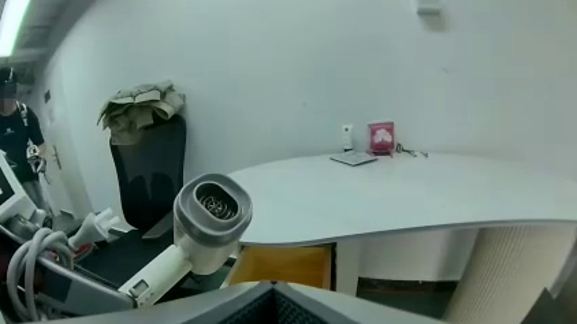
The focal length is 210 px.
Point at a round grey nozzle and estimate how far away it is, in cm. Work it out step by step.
Location: (211, 209)
Endpoints: (187, 184), (240, 237)
Size in the image = √((240 - 187)² + (237 - 184)²) = 75 px
Physical size ≈ 6.5 cm
Distance from the camera = focal length × physical size / size in the image = 210 × 6.5 / 75 = 18.2 cm
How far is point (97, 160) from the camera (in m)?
1.536
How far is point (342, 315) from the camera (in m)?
0.074
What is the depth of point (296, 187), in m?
0.524
